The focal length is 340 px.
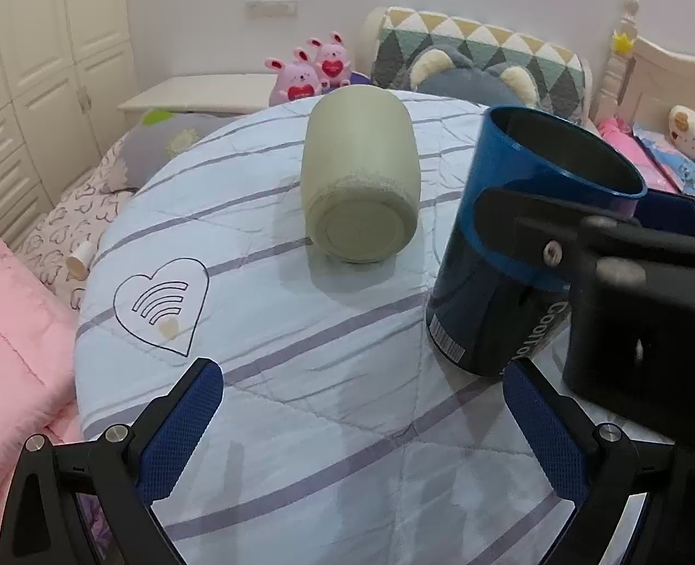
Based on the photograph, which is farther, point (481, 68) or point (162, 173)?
point (481, 68)

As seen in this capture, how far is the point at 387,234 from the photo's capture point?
179 millimetres

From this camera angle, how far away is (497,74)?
0.737 metres

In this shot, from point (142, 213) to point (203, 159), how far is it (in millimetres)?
83

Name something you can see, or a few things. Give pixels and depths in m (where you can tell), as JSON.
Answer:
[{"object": "blue cup", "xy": [509, 265]}, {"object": "pale green cup", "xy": [360, 182], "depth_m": 0.161}]

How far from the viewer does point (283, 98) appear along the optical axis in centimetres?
62.1

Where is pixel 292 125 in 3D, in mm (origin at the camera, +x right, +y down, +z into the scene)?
(-59, -162, 325)

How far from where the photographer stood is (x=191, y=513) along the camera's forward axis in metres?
0.105

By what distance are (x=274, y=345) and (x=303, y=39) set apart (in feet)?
4.464

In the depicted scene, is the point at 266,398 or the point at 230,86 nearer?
the point at 266,398

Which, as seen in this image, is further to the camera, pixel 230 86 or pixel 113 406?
pixel 230 86

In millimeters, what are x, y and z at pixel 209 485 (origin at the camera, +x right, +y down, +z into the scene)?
(-58, 85, 115)

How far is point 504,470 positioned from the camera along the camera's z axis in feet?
0.399

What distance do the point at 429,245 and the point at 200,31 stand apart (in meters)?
1.642

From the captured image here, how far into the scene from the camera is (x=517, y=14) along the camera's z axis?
29.68 inches

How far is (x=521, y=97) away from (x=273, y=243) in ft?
2.887

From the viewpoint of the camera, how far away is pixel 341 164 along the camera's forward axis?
0.551ft

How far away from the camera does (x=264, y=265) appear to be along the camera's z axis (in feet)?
0.645
